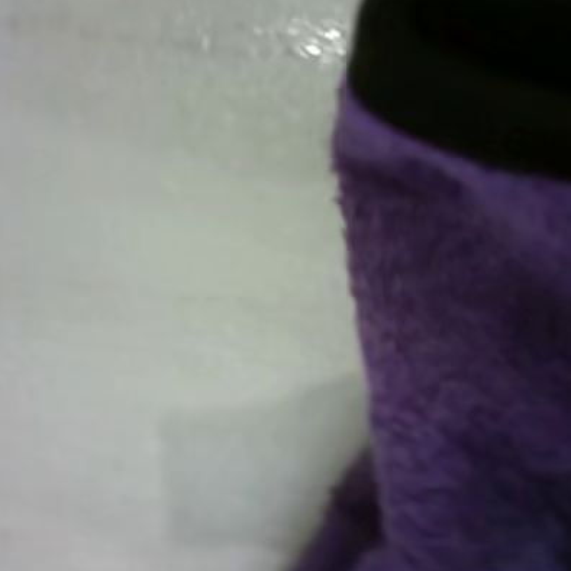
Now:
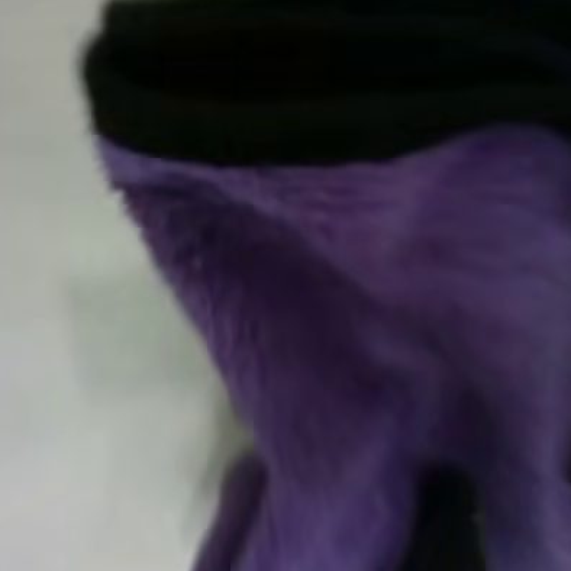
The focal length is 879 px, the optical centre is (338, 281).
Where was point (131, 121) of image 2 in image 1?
moved
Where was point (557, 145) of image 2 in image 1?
out of view
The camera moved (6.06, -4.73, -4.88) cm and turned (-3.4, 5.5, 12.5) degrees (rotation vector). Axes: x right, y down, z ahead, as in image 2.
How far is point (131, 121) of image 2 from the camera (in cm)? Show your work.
In image 1: it moved, so can't triangulate
Estimated depth ≈ 13.3 cm
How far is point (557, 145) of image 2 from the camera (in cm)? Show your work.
In image 1: out of view, so can't triangulate
Estimated depth ≈ 14.2 cm
